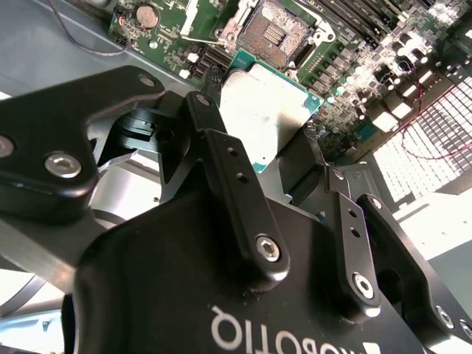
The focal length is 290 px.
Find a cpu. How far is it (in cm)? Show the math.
Position in the image: (257, 110)
Endpoints: (222, 87), (291, 137)
Apparent size = sqrt((291 - 222)**2 + (137 - 87)**2) = 85 px
True size ~ 4.8 cm
Depth = focal length * true size / apparent size = 290 * 4.8 / 85 = 16.4 cm
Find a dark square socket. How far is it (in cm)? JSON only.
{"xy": [276, 26], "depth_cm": 27.7}
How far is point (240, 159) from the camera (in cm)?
9.4
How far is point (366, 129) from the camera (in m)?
0.342
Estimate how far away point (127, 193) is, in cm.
41.0
